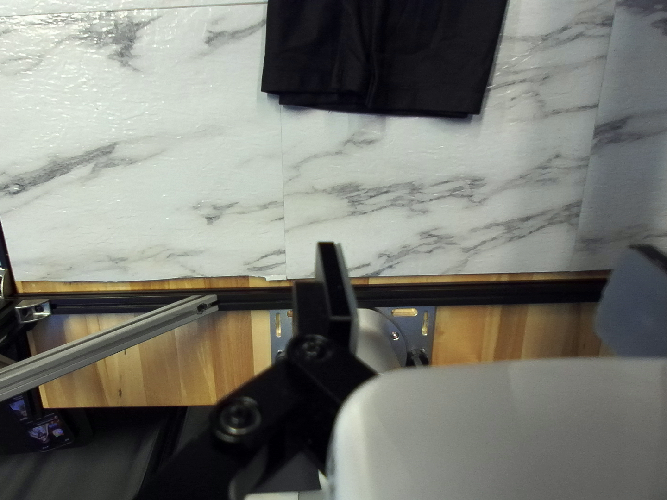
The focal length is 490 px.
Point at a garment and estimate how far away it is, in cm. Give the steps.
Pixel: (365, 56)
Opposite edges: (265, 58), (493, 58)
Apparent span = 493 - 265 = 228 px
True span ≈ 20.8 cm
Distance = focal length · true span / apparent span = 490 · 20.8 / 228 = 44.7 cm
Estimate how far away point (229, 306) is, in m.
0.540
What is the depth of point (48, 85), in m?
0.478
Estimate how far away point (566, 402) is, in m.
0.072
